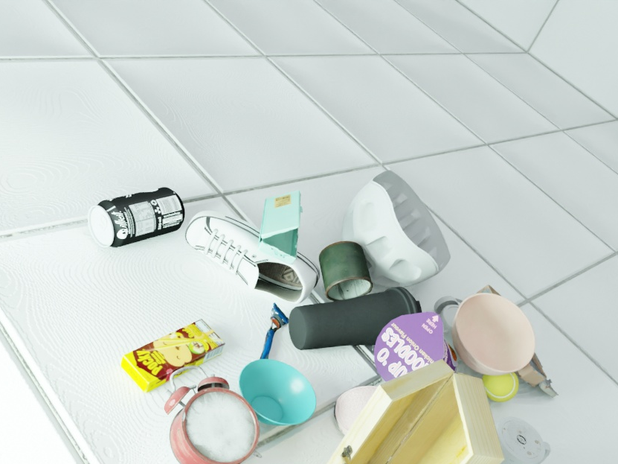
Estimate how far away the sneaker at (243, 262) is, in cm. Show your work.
Edge pixels: (190, 221), (313, 291)
True span across the line of sight ≈ 24.4 cm
Span in the image = sqrt((313 - 190)^2 + (291 - 221)^2) = 142 px
Focal length ≈ 680 px
Depth = focal length * true span / span in the image = 680 * 24.4 / 142 = 116.8 cm
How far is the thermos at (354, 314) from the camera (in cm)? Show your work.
Edge pixels: (289, 334), (421, 308)
True span across the line of sight ≈ 23.1 cm
Span in the image = sqrt((421 - 289)^2 + (334 - 308)^2) = 135 px
Depth = focal length * true span / span in the image = 680 * 23.1 / 135 = 116.4 cm
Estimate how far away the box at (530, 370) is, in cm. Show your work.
Edge pixels: (487, 285), (547, 395)
True span across the line of sight ≈ 24.2 cm
Span in the image = sqrt((547 - 487)^2 + (395 - 285)^2) = 125 px
Depth = focal length * true span / span in the image = 680 * 24.2 / 125 = 131.6 cm
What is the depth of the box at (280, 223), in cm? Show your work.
Edge pixels: (292, 191), (285, 263)
True span across the line of sight ≈ 12.4 cm
Span in the image = sqrt((292 - 285)^2 + (263 - 191)^2) = 72 px
Depth = focal length * true span / span in the image = 680 * 12.4 / 72 = 117.1 cm
